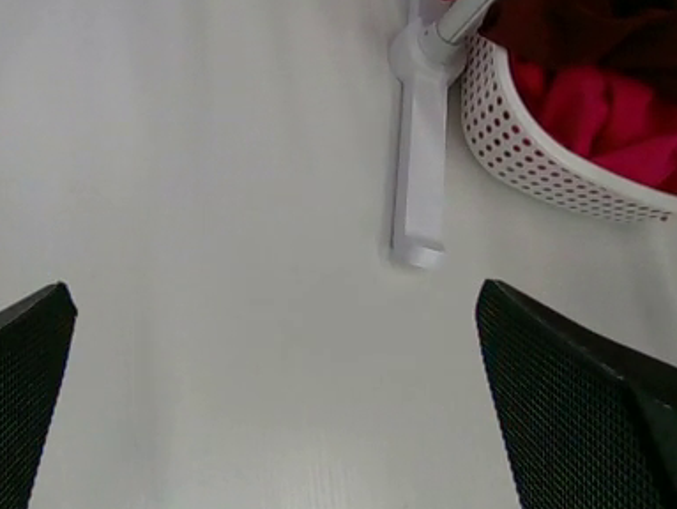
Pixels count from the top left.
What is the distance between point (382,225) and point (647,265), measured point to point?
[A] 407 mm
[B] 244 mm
B
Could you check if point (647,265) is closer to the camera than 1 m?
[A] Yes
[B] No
A
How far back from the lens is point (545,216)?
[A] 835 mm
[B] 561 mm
B
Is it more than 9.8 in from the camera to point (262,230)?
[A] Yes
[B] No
A
